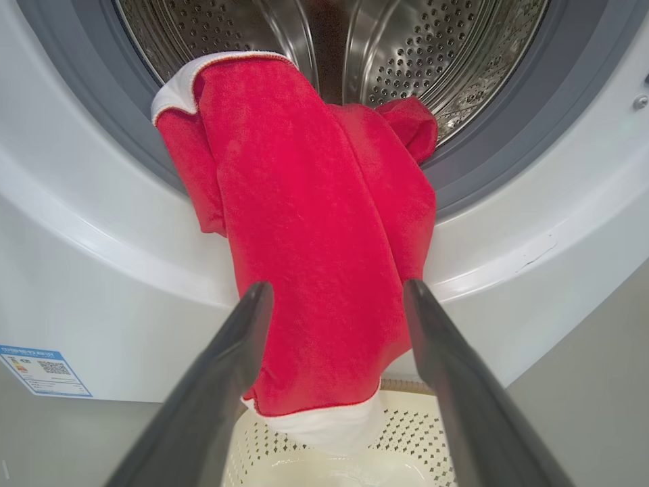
Give the pixel coordinates of the steel drum.
=> [377, 47]
